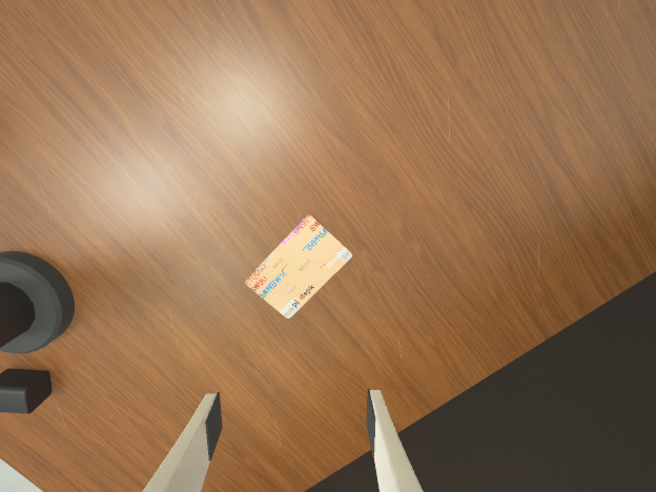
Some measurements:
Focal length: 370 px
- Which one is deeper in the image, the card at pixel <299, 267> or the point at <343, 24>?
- The card at pixel <299, 267> is more distant.
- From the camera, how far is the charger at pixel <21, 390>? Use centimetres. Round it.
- Maybe 32 cm.
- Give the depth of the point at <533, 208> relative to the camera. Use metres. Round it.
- Approximately 0.32 m.
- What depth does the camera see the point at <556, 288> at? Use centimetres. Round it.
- About 34 cm from the camera.
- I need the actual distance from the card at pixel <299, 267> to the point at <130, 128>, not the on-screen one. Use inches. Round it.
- About 7 in.
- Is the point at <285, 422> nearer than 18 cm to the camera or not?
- No.
